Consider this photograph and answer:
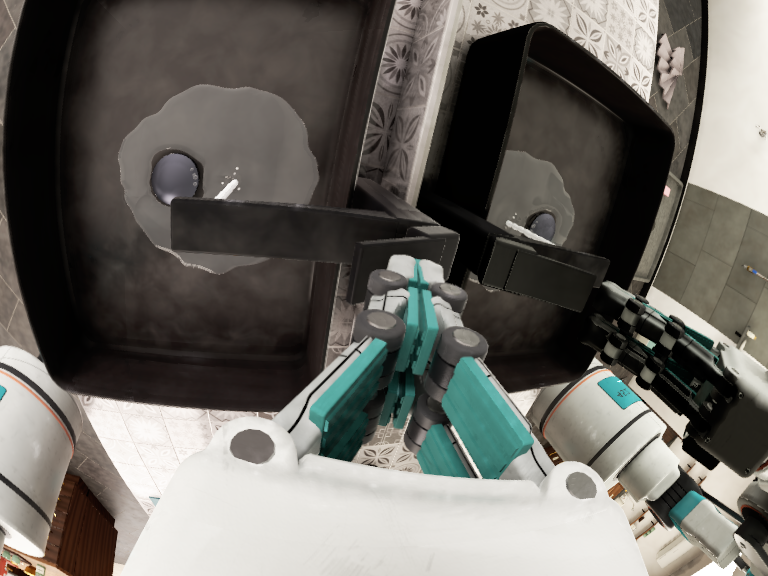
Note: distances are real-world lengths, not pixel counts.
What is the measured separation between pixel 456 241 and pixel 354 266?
9.3cm

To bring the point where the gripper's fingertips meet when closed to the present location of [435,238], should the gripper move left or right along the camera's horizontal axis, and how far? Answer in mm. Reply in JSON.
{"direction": "right", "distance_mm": 24}

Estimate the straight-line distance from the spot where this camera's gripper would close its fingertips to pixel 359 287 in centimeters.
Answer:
4.0

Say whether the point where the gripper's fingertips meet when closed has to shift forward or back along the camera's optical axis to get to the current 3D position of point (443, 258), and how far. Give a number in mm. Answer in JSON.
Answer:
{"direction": "forward", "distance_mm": 81}

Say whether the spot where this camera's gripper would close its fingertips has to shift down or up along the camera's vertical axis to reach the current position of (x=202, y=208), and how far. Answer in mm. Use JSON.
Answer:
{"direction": "up", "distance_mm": 66}

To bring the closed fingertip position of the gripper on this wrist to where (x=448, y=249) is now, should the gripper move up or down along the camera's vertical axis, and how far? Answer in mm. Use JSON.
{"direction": "up", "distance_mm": 41}

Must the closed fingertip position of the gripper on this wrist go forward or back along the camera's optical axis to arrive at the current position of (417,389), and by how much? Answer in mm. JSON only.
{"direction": "back", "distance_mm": 28}

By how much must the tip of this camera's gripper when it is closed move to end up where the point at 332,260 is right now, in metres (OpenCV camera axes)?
(-0.046, -0.034, 0.085)

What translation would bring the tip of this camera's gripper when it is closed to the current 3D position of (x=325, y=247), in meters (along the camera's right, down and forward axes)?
(-0.051, -0.042, 0.078)

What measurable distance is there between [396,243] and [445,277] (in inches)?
2.88

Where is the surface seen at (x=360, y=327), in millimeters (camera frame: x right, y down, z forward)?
(-6, 11, 89)

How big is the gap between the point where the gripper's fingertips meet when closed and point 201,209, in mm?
150

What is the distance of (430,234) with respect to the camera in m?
0.21

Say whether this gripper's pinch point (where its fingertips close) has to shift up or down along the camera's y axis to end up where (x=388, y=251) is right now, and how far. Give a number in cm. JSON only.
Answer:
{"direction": "up", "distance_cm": 3.4}

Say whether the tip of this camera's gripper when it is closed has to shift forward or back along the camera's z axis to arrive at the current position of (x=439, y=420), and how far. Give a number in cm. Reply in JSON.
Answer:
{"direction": "back", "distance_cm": 4.8}

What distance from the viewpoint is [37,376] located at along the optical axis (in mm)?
371

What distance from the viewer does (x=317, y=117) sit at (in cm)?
35.1

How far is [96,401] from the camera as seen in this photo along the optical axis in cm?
45.4

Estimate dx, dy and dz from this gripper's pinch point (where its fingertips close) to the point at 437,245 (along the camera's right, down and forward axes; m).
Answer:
(0.026, -0.042, 0.067)
